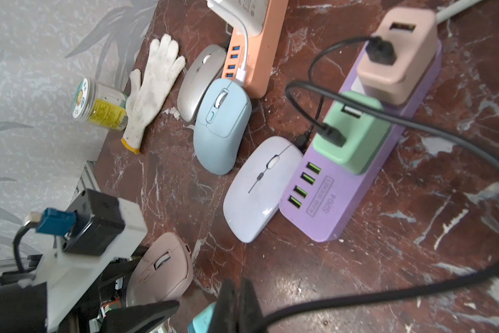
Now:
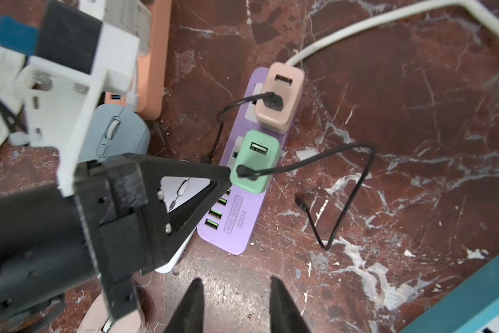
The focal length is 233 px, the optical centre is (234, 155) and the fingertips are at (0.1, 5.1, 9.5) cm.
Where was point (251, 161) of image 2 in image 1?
[338, 124]
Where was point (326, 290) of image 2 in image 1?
out of view
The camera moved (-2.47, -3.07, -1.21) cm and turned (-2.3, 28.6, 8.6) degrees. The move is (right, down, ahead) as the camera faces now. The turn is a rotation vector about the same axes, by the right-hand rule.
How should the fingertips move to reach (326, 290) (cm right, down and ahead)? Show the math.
Match in image 1: out of view, so can't triangulate
Depth by eye ≈ 21.8 cm
Right of the camera ≈ 8.6 cm
Down from the camera ≈ 11.8 cm
From the fingertips = (right, down, depth) − fingertips = (8.6, 11.8, 21.8) − (0.1, 5.1, 9.5) = (8.5, 6.7, 12.3) cm
Is that point where the fingertips would close? no
